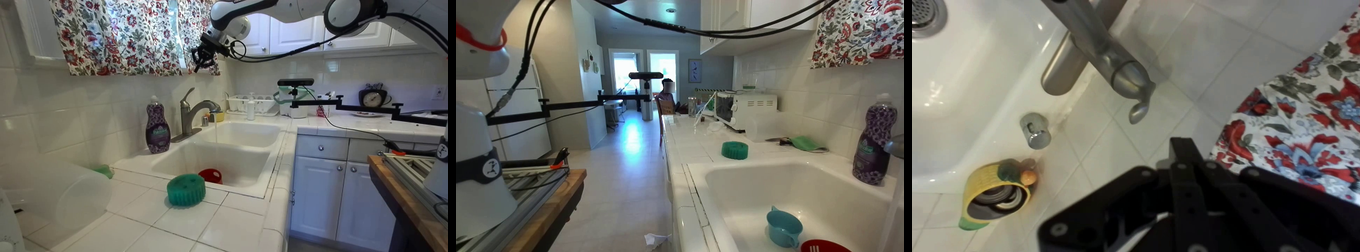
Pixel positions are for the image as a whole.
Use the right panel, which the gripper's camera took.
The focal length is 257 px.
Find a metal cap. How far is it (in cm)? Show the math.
Position in the image: (1037, 134)
Edge pixels: (1024, 135), (1048, 125)
Size in the image = √((1048 − 1024)² + (135 − 125)²) = 26 px
True size ≈ 4.6 cm
Depth = focal length × true size ÷ size in the image = 257 × 4.6 ÷ 26 = 45.5 cm
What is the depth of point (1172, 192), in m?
0.100
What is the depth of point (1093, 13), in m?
0.250
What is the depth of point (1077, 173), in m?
0.484
